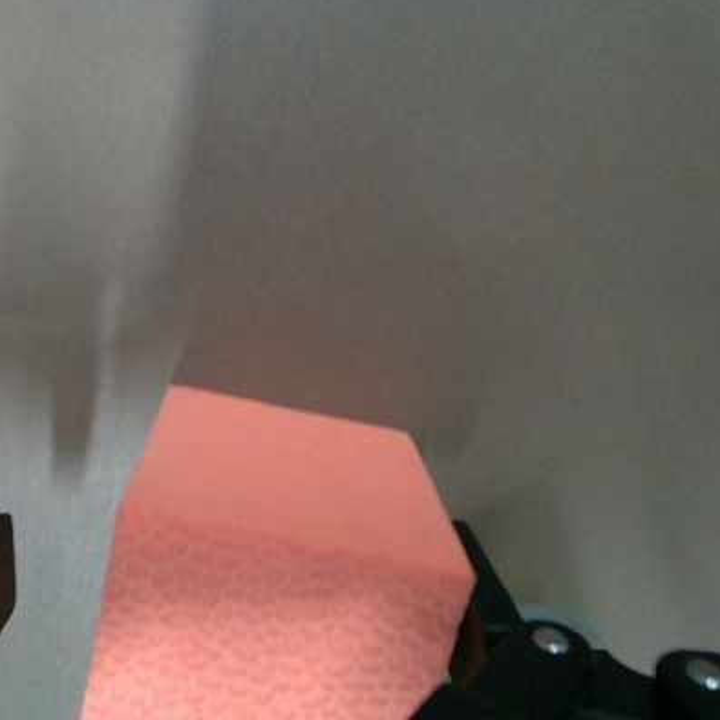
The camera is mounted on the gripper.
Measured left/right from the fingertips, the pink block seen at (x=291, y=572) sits 1.4 cm to the right.
